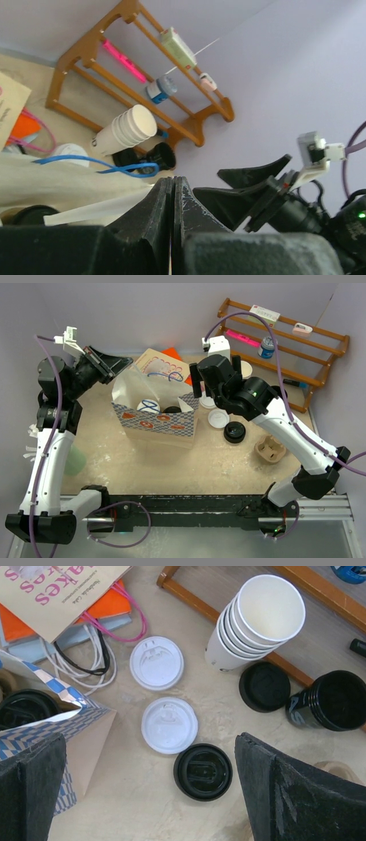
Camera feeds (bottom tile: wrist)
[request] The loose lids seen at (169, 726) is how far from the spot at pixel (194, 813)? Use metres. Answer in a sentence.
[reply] The vector from the spot at pixel (194, 813) to the loose lids seen at (169, 726) has a length of 0.148 metres.
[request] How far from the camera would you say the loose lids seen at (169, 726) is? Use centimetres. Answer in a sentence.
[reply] Relative to the camera, the loose lids seen at (169, 726) sits at a depth of 48.7 centimetres.
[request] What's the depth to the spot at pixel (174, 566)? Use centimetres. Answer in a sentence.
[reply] The spot at pixel (174, 566) is at a depth of 52.6 centimetres.
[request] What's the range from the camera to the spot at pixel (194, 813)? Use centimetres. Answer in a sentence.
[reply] From the viewpoint of this photo, the spot at pixel (194, 813) is 48.0 centimetres away.
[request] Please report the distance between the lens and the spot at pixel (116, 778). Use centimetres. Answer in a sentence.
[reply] In this image, the depth of the spot at pixel (116, 778) is roughly 46.3 centimetres.
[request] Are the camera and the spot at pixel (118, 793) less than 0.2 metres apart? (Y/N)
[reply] N
